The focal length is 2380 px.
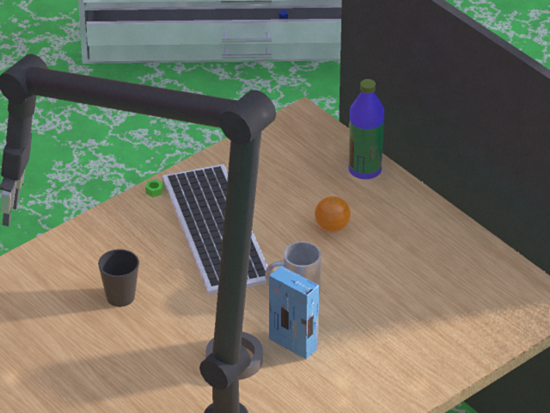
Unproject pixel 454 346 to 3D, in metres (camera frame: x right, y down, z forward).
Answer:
(0.336, 0.262, 4.463)

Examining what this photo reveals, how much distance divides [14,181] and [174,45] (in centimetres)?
195.1

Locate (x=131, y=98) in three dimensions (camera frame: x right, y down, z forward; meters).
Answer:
(-0.238, -0.178, 3.930)

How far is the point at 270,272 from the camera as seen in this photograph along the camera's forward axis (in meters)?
4.525

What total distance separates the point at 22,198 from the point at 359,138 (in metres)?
1.295

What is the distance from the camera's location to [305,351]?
4.423m

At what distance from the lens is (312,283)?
4354 millimetres

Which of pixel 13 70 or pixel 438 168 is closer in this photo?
pixel 13 70

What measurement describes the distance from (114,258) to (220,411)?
451 millimetres

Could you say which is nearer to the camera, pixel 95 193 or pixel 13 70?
pixel 13 70

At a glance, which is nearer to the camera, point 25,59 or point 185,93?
point 185,93

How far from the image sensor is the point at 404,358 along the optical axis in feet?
14.564

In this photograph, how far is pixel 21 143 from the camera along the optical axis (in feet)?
13.800

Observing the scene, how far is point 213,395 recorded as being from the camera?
13.891 feet

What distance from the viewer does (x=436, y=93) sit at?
484.2 centimetres

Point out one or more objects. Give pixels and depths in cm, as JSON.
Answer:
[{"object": "box", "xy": [293, 311], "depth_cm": 438.1}, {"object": "cup", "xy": [119, 276], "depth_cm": 447.7}]

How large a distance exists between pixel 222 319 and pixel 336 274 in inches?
22.40

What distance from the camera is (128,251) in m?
4.530
